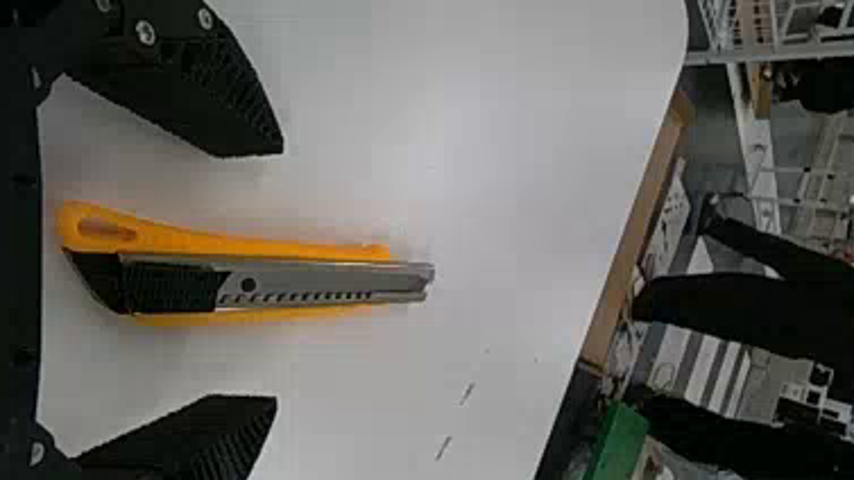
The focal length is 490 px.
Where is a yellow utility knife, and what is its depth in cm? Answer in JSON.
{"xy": [175, 277], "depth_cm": 15.4}
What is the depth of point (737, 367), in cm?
503.5
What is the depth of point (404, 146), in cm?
23.8
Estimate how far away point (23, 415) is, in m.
0.085
